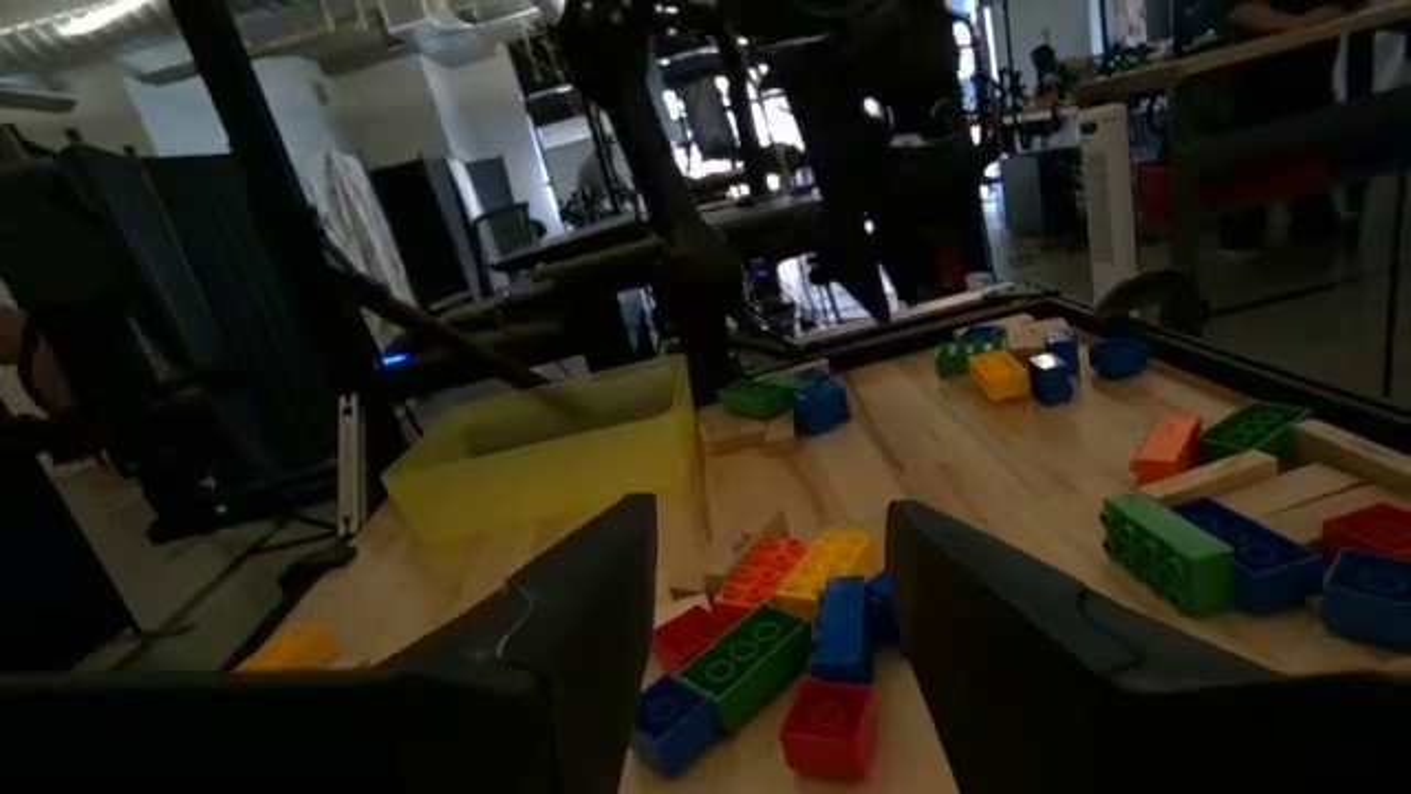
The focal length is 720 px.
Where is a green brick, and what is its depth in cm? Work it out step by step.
Location: (752, 662)
Opposite edges: (728, 633), (779, 692)
Size in the image = √((779 - 728)² + (692 - 633)²) = 78 px
Physical size ≈ 3.6 cm
Distance from the camera = focal length × physical size / size in the image = 720 × 3.6 / 78 = 33.2 cm
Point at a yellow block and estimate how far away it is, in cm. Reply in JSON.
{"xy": [841, 554], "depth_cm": 40.3}
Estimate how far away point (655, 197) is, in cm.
71.0
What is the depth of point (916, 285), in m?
0.607
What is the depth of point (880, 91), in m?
0.500
